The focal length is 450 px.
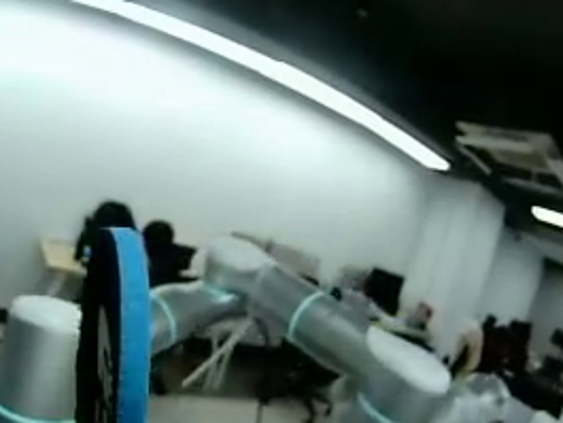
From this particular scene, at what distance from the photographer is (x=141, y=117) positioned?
3254 millimetres

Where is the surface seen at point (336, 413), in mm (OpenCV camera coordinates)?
(558, 1668, 3574)

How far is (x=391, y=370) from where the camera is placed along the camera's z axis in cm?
57.7

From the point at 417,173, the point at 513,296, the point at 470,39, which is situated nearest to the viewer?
the point at 470,39

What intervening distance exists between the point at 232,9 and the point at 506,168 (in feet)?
9.68

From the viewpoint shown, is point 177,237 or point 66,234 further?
point 177,237

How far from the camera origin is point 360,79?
3.93m

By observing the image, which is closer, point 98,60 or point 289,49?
point 98,60

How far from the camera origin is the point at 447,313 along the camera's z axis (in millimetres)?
4942

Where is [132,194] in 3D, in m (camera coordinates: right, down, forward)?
(-1.125, -0.140, 3.295)

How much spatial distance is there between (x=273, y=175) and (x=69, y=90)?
6.151 feet

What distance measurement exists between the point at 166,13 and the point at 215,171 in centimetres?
141.2

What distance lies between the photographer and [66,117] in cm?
292.2

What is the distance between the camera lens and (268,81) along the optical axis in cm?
386.1

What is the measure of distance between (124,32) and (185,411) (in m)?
2.77

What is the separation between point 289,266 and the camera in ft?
13.38

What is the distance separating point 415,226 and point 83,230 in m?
3.75

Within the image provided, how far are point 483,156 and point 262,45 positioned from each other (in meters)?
2.32

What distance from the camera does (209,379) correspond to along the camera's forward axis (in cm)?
323.5

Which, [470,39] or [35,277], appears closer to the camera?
[35,277]

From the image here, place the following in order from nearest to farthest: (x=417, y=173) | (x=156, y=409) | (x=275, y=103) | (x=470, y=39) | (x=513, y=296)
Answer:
(x=156, y=409) < (x=470, y=39) < (x=275, y=103) < (x=417, y=173) < (x=513, y=296)

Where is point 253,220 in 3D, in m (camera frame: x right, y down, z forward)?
(-0.242, 0.075, 3.949)

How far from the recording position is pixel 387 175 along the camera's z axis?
15.886 feet
